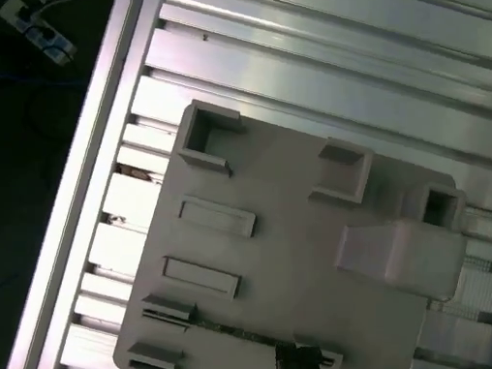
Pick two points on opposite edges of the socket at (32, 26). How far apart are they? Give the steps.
Real size ≈ 22.3 cm
Opposite edges: (5, 4), (68, 57)
Apparent size = √((68 − 5)² + (57 − 4)²) = 82 px
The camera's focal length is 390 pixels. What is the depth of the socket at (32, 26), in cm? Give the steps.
Depth = focal length × real size / apparent size = 390 × 22.3 / 82 = 106.1 cm
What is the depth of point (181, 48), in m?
0.30
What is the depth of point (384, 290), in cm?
29.1
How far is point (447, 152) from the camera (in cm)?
30.4
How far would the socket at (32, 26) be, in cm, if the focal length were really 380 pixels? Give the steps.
Depth = focal length × real size / apparent size = 380 × 22.3 / 82 = 103.3 cm
